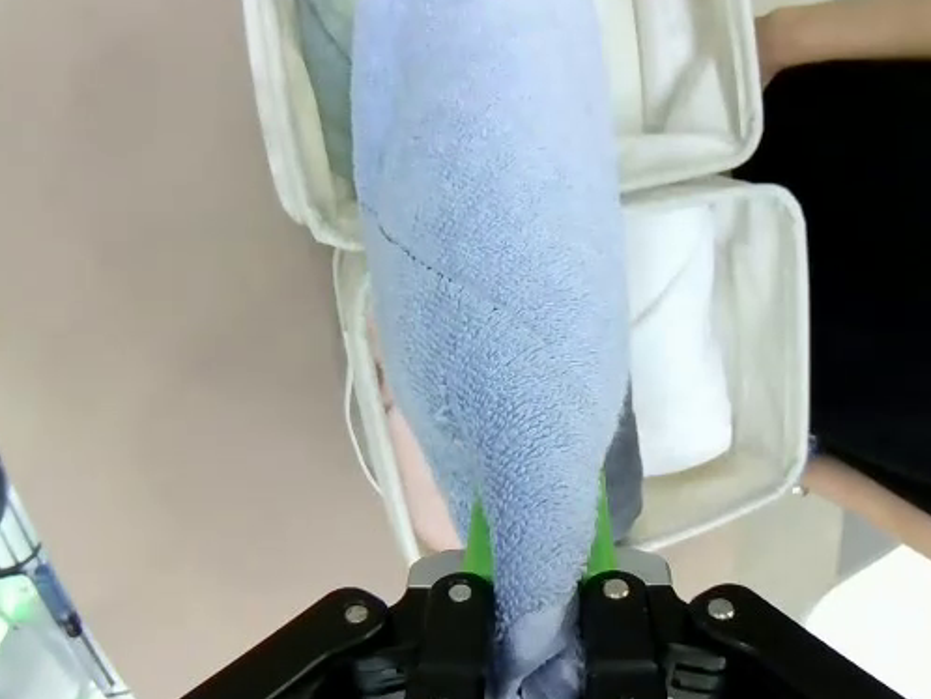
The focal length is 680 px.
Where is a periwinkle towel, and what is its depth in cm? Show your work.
Pixel: (485, 146)
Opposite edges: (381, 327), (627, 306)
Size in the image = √((627 - 381)² + (327 - 306)²) = 247 px
Real size ≈ 5.6 cm
Distance = focal length × real size / size in the image = 680 × 5.6 / 247 = 15.4 cm
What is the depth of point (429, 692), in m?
0.079
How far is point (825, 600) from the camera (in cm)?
76.3
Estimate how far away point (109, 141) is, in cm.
36.4
